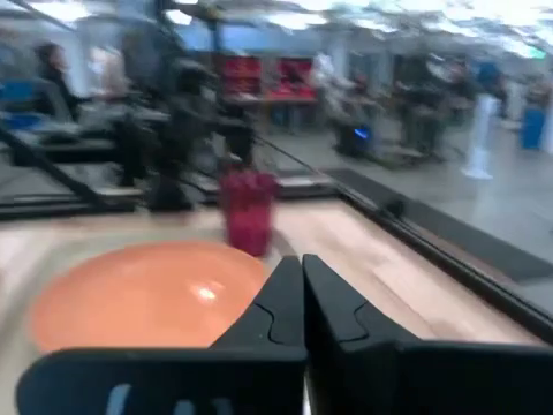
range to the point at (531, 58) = 4.554 metres
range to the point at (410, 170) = 4.267 metres
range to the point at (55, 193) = 0.722 metres
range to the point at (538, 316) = 0.401 metres
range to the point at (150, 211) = 0.706 metres
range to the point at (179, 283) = 0.469 metres
